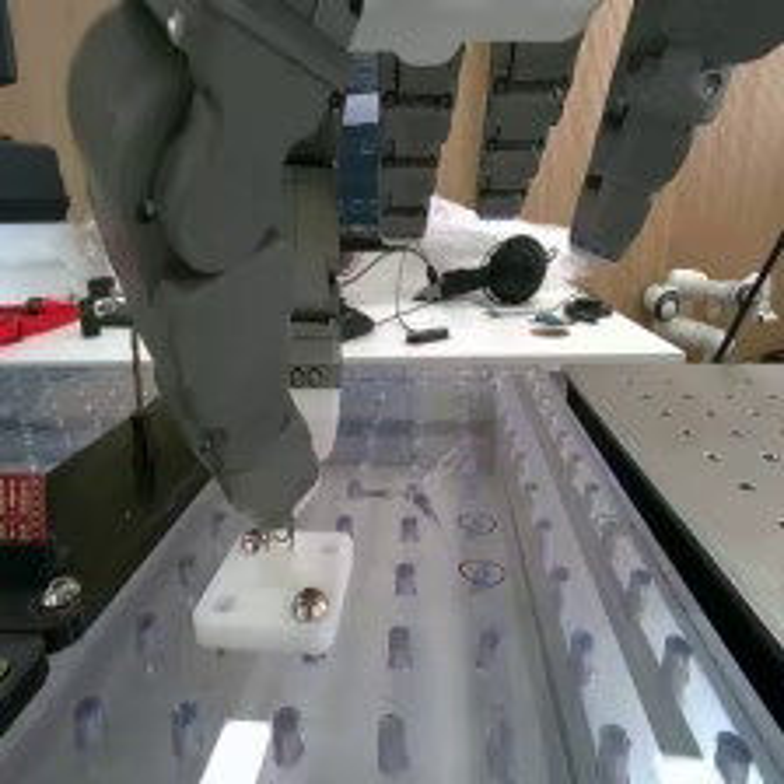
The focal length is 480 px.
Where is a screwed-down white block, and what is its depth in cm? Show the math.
Pixel: (250, 607)
Edge pixels: (204, 593), (344, 593)
Size in pixels = 344 - 204 = 140 px
Real size ≈ 4.0 cm
Distance from the camera = focal length · real size / size in pixels = 480 · 4.0 / 140 = 13.7 cm
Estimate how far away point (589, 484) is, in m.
0.197
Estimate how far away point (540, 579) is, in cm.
15.0
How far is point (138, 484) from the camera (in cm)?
19.1
